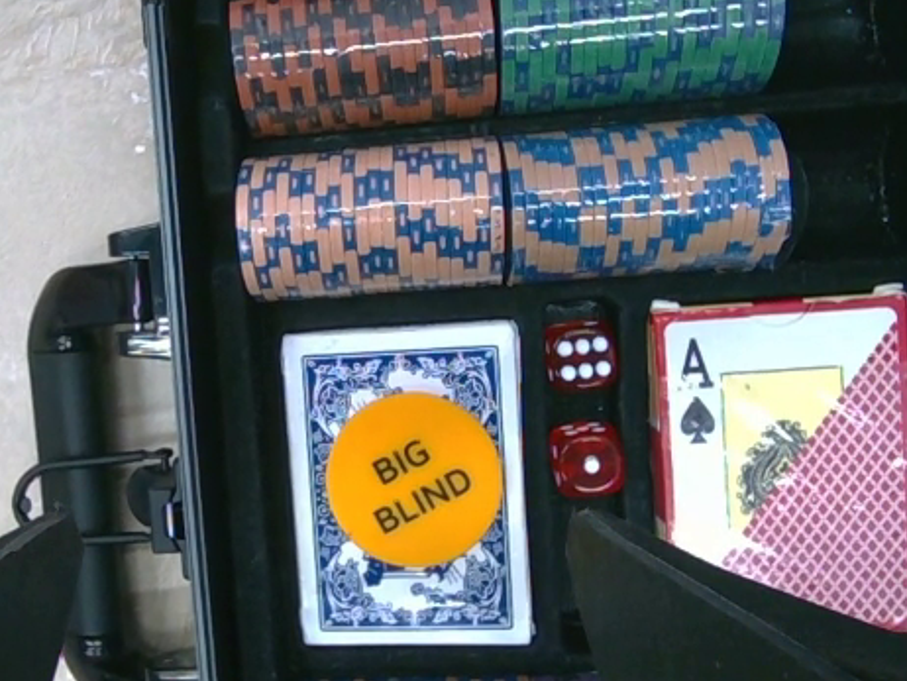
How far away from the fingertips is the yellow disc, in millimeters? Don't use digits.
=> Ninety-three millimetres.
